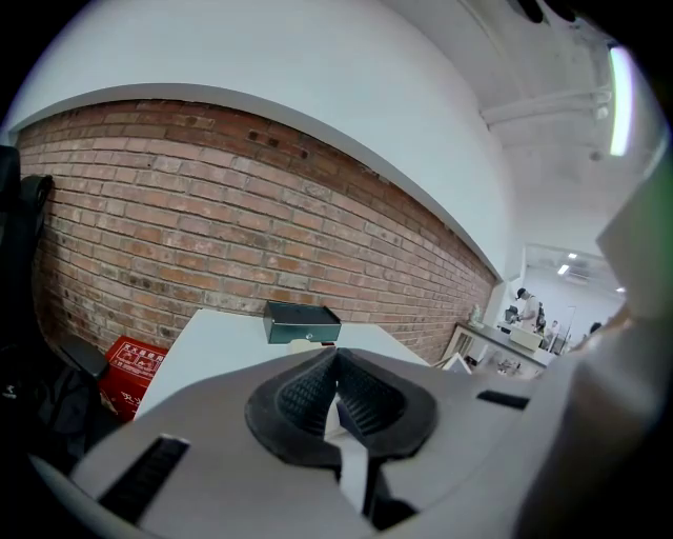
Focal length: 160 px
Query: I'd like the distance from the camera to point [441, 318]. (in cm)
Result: approximately 116.6 cm
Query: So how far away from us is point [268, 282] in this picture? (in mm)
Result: approximately 547 mm
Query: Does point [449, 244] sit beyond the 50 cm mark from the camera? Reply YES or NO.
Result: YES
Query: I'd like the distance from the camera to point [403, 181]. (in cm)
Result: approximately 59.7 cm
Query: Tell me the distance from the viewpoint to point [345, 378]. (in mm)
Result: approximately 94 mm
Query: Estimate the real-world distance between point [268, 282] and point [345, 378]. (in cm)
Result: approximately 52.0 cm
